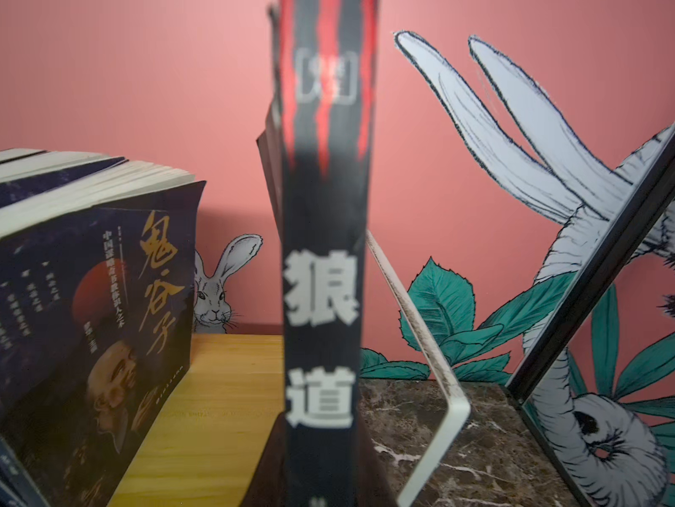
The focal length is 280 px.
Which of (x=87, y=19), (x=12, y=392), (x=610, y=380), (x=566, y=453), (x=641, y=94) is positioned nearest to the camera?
(x=12, y=392)

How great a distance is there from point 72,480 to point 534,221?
0.622 m

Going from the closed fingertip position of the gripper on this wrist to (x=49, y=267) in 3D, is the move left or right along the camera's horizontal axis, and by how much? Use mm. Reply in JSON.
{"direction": "left", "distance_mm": 124}

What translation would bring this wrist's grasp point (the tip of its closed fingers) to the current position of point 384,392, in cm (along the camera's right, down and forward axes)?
(10.1, 20.9, 48.3)

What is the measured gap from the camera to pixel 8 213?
4.42 inches

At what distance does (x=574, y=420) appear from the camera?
1.862 ft

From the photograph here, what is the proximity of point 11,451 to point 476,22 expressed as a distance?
54.1 centimetres

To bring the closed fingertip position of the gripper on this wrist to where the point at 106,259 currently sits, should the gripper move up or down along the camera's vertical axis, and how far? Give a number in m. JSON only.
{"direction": "up", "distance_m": 0.050}

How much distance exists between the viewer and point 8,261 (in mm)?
103

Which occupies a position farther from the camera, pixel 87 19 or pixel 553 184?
pixel 553 184

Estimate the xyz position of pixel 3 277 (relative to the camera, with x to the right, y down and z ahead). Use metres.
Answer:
(-0.134, 0.009, 0.102)

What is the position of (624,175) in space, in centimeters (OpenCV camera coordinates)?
(43.9, -11.3, 48.1)

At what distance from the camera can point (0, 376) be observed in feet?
0.353

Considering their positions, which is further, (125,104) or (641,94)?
(641,94)

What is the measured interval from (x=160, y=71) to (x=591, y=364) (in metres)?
0.814

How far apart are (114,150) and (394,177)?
39.4 centimetres

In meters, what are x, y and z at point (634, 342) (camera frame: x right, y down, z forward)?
(0.476, 0.135, 0.495)

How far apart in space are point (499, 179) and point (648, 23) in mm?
220

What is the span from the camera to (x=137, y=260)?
17.4 centimetres

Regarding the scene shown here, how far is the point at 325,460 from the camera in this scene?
5.1cm

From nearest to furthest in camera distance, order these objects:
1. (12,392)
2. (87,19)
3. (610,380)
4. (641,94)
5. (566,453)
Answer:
(12,392), (87,19), (641,94), (610,380), (566,453)

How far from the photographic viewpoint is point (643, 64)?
414 millimetres

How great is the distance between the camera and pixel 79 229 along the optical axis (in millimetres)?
130

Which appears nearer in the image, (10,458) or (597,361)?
(10,458)

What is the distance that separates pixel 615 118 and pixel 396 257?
350 mm

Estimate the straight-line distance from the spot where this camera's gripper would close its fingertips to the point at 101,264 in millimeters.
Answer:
143

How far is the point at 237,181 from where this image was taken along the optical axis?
40.9 centimetres
